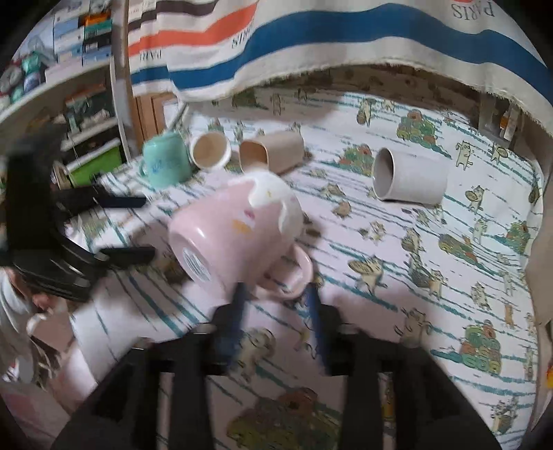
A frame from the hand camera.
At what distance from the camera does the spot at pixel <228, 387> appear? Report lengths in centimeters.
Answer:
12.0 cm from the camera.
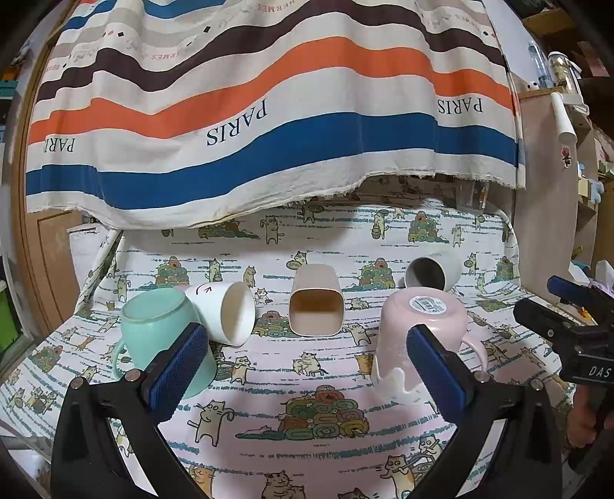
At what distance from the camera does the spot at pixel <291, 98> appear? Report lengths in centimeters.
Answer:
26.8 cm from the camera.
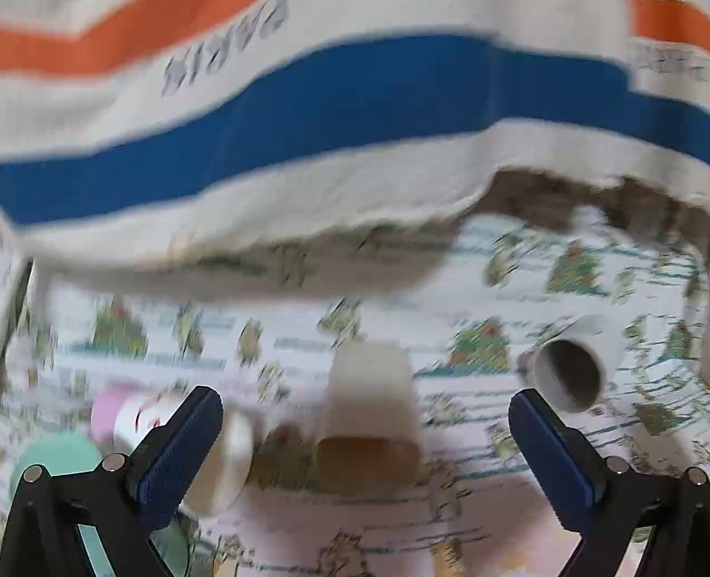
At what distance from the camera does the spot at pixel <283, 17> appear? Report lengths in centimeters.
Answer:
15.5 cm from the camera.
